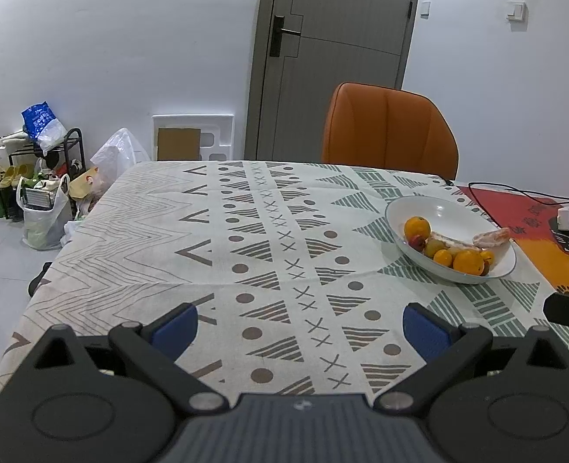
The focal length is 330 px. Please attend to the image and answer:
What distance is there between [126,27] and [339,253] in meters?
1.708

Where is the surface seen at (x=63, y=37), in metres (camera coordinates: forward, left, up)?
(1.251, 1.252, 1.065)

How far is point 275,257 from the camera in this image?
388 millimetres

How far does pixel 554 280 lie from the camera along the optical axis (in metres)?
0.405

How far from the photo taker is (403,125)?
92.6cm

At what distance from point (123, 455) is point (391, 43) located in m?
2.022

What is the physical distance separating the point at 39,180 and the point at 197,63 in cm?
106.4

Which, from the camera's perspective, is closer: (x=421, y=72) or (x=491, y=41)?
(x=491, y=41)

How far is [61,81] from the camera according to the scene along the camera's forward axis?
4.551ft

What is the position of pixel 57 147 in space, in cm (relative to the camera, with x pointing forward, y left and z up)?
(146.8, 129.4, 46.8)

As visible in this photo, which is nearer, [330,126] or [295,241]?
[295,241]

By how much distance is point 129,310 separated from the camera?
0.288 meters

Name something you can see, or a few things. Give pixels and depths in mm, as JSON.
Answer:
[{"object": "patterned tablecloth", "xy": [261, 243], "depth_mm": 398}]

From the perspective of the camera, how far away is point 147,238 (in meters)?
0.386

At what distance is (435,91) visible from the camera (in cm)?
142.1

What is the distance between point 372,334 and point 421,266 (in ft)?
0.410

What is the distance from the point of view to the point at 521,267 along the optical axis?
0.412m

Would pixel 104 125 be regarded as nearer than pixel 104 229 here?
No
